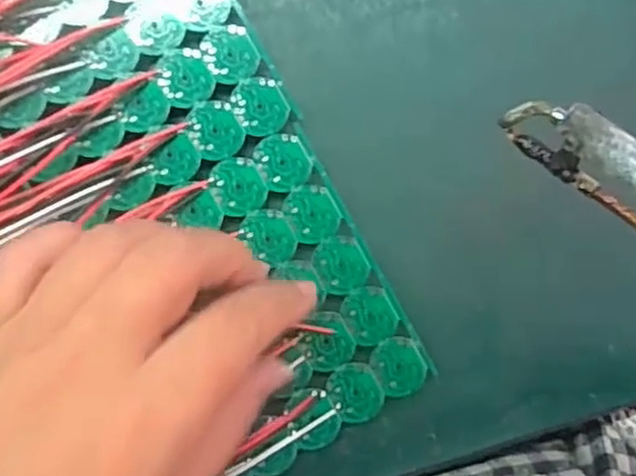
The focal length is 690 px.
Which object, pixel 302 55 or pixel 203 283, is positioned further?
pixel 302 55

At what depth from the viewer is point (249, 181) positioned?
0.858 feet

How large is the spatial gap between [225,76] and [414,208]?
3.44 inches

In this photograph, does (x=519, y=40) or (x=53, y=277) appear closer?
(x=53, y=277)

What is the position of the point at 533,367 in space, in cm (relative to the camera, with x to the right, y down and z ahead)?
(8.6, 5.2, 27.1)

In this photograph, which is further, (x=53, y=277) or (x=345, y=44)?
(x=345, y=44)

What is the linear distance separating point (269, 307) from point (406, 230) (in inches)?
3.08

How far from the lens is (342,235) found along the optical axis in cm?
26.2

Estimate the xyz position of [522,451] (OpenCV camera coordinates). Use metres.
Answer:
(0.093, 0.097, 0.314)

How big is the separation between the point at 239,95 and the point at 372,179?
0.059 metres

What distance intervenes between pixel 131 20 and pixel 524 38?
15.0cm

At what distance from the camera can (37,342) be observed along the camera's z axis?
0.197 metres

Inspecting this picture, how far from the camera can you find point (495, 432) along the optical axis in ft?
0.906

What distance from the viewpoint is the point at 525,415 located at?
27.4 cm

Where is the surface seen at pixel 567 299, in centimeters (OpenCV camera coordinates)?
(10.0, 2.5, 27.0)

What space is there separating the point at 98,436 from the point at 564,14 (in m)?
0.223

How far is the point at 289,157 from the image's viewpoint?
26.1 cm

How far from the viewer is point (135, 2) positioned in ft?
0.849

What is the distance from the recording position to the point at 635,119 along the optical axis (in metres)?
0.273

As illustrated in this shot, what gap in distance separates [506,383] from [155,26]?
0.190 meters

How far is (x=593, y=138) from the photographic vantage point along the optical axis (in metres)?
0.181
